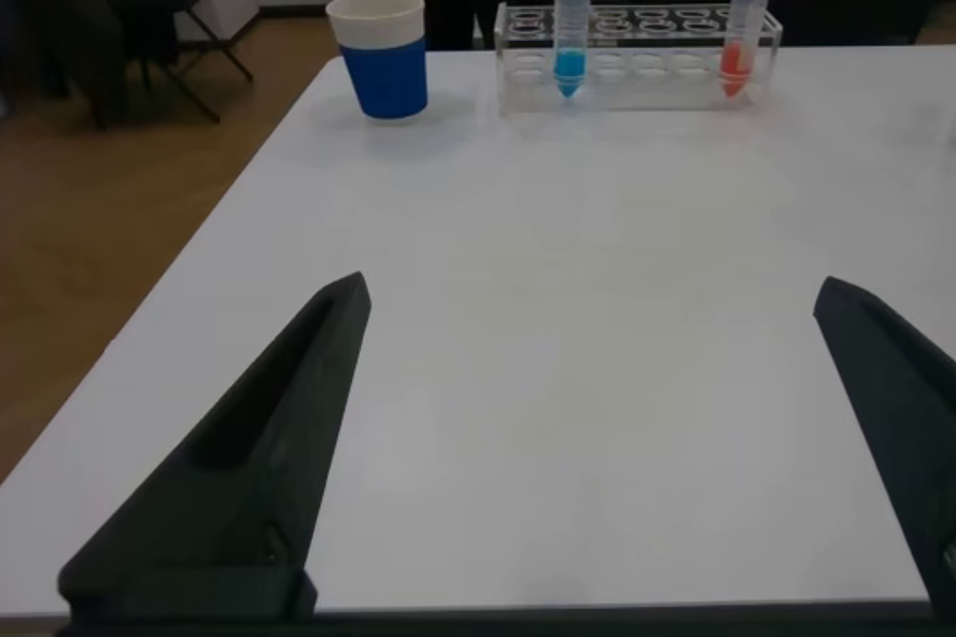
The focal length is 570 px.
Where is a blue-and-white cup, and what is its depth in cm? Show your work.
Pixel: (377, 25)
Endpoints: (345, 61), (424, 56)
Span in the image = √((424 - 345)² + (61 - 56)²) = 79 px
True span ≈ 6.3 cm
Distance from the camera = focal length × true span / span in the image = 570 × 6.3 / 79 = 45.5 cm
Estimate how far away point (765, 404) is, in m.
0.28
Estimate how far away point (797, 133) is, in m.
0.48
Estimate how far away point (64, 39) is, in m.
1.88
